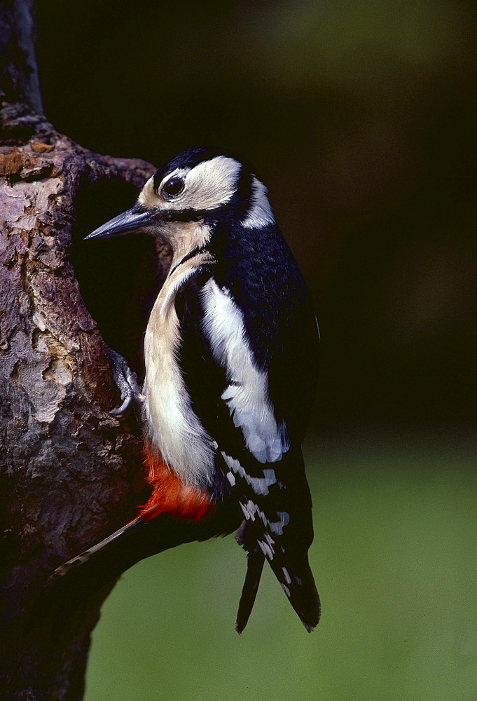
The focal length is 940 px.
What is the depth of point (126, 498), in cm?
35.5
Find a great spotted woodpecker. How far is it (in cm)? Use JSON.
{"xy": [225, 372], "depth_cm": 34.7}
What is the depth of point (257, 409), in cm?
34.7
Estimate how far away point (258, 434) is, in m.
0.347
